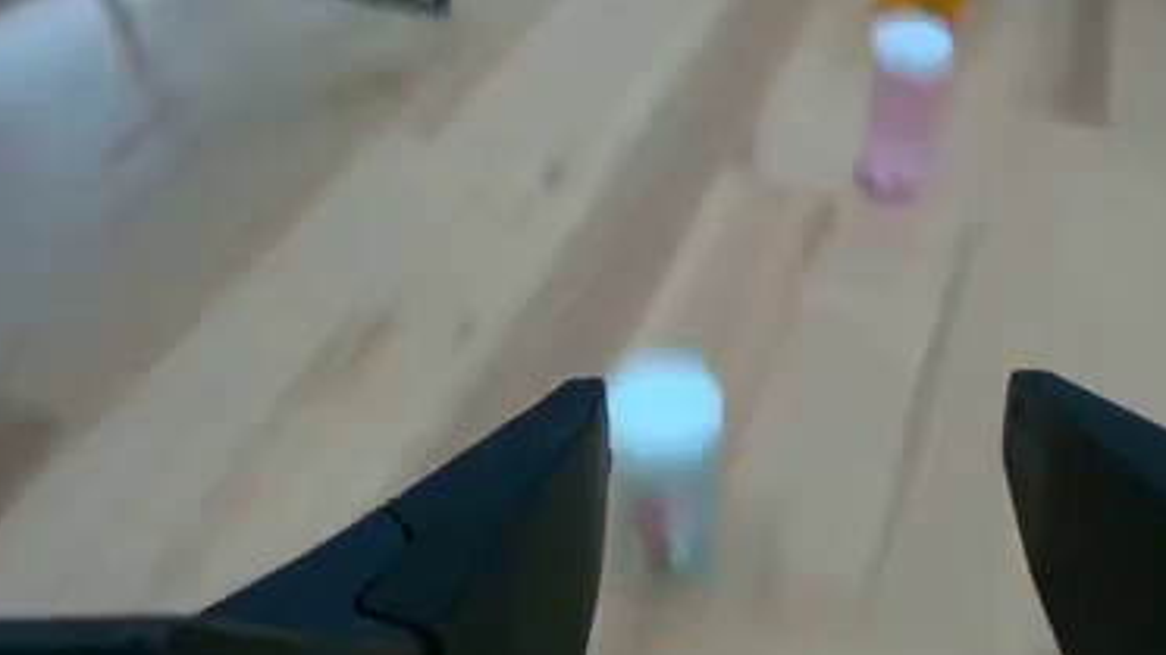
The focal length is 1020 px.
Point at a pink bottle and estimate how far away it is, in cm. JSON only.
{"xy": [907, 36], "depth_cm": 33.5}
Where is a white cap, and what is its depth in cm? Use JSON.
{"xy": [662, 393], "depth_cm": 22.8}
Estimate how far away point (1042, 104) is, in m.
0.415
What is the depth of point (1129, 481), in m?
0.079
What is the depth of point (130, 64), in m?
0.413
